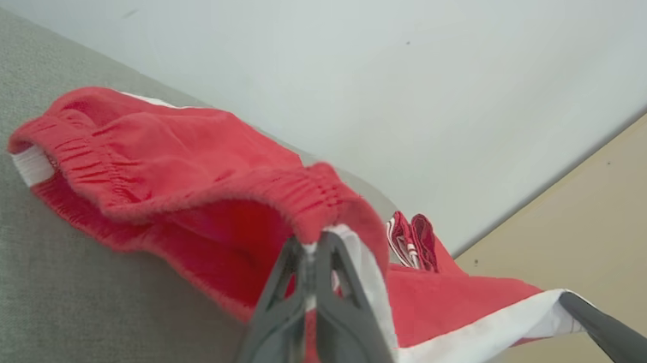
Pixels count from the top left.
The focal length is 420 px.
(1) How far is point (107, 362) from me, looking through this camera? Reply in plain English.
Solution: Point (107, 362) lies at roughly 176 millimetres from the camera.
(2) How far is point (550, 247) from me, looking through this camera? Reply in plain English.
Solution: Point (550, 247) lies at roughly 1276 millimetres from the camera.
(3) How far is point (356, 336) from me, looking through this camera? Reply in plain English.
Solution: Point (356, 336) lies at roughly 75 millimetres from the camera.
